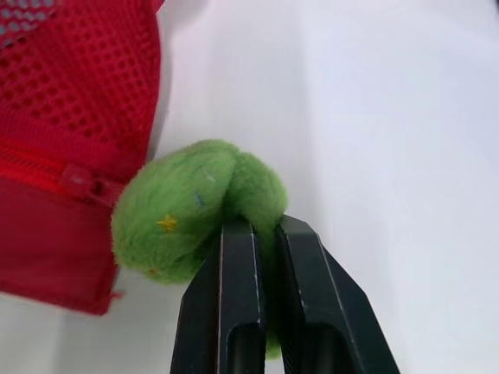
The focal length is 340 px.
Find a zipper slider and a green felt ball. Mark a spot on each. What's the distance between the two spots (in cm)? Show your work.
Zipper slider: at (79, 183), depth ~ 11.6 cm
Green felt ball: at (187, 208), depth ~ 8.6 cm
Difference across the image ~ 4.1 cm
Depth difference = 11.6 - 8.6 = 3.0 cm
Distance = sqrt(difference across the image**2 + depth difference**2) = sqrt(4.1**2 + 3.0**2) = 5.1 cm
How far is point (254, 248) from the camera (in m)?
0.071
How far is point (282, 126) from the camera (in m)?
0.163
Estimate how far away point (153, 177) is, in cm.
8.9
